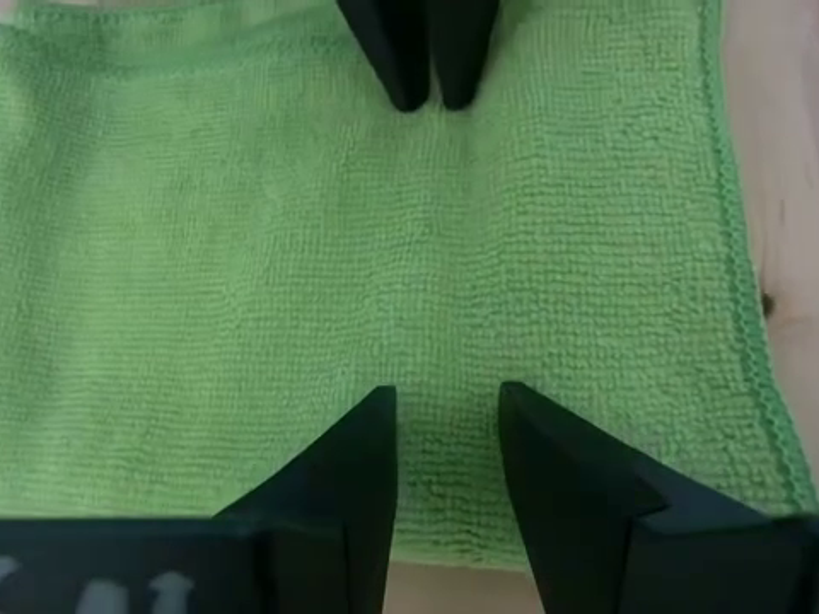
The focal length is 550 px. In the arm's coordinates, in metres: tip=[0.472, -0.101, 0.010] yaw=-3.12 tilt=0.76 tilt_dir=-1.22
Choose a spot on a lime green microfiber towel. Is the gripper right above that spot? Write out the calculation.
Lime green microfiber towel: pixel (249, 246)
Going straight down, the gripper lands at: (451, 414)
Error right in the picture ≈ -0.052 m
Error up in the picture ≈ 0.047 m
Picture right, in the arm's axes = (cos(yaw), sin(yaw)) = (cos(-3.12), sin(-3.12)) = (-1.000, -0.022)
Picture up, in the arm's axes = (-sin(yaw), cos(yaw)) = (0.022, -1.000)
Move = error right · picture right + error up · picture up = -0.052 · (-1.000, -0.022) + 0.047 · (0.022, -1.000) = (0.053, -0.046) m
New position = tip + move = (0.472, -0.101) + (0.053, -0.046) = (0.525, -0.147) m
Distance to move = √(0.053² + (-0.046)²) = 0.070 m
Lined up (within 0.02 m)? 0.070 ≥ 0.02, so no
